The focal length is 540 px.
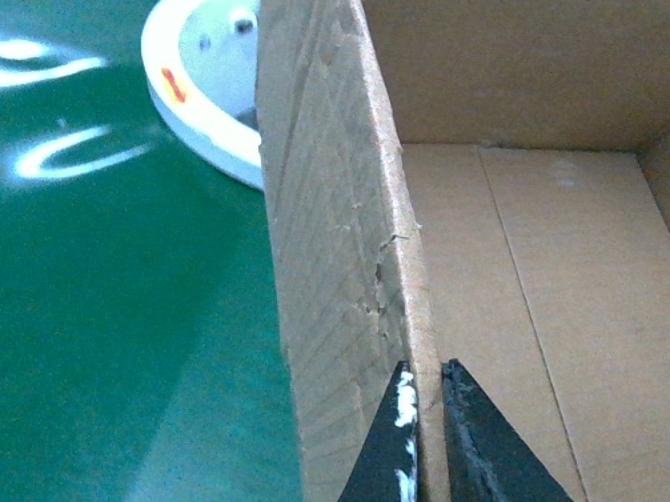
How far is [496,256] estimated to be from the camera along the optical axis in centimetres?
33.8

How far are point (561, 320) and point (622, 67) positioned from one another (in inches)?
6.28

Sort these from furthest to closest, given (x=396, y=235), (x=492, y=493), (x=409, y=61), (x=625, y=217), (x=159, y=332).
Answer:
1. (x=159, y=332)
2. (x=625, y=217)
3. (x=409, y=61)
4. (x=396, y=235)
5. (x=492, y=493)

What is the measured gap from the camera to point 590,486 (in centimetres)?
28.0

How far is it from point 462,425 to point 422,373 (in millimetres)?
15

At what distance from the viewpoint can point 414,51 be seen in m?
0.284

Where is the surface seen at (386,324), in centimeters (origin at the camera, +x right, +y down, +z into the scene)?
(1.0, 1.5, 10.7)

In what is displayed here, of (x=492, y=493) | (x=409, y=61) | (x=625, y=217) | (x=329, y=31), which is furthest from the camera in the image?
(x=625, y=217)

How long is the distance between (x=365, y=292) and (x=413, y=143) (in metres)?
0.247

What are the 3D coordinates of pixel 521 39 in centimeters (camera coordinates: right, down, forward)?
(10.1, -11.5, 28.5)

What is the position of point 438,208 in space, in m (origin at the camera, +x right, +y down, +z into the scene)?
(0.066, -0.027, 0.340)

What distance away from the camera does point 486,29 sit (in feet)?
0.907

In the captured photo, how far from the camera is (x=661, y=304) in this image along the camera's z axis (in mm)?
350

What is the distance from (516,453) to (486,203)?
0.296 metres

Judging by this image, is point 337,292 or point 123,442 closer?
point 337,292

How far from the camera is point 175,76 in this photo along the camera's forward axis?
0.608m

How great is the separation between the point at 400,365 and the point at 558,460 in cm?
24.5

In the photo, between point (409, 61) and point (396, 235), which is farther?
point (409, 61)

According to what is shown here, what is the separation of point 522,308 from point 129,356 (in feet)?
1.081

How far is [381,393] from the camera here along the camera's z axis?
4.39 inches

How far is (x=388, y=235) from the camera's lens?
0.344ft

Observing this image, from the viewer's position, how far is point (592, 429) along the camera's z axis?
295mm

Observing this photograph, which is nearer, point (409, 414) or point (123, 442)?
point (409, 414)
